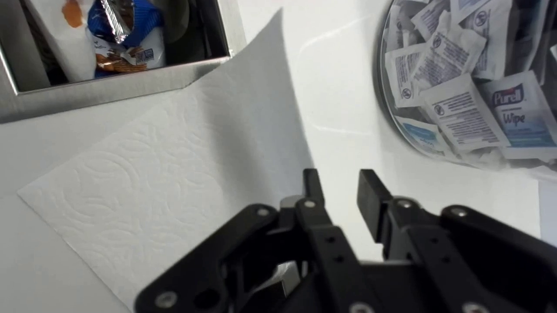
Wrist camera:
Looking at this photo, what's the depth of pixel (242, 131) (millimetres)? -> 284
Distance from camera: which is greater, pixel (216, 135) or pixel (462, 18)? -> pixel (216, 135)
Quick sanity check: pixel (280, 282) more than 200 mm out from the camera? Reply YES or NO. -> YES
distance from camera to pixel (387, 177) (millimetres)? -> 348
depth from camera for pixel (161, 122)
Measure in millimetres. -> 259
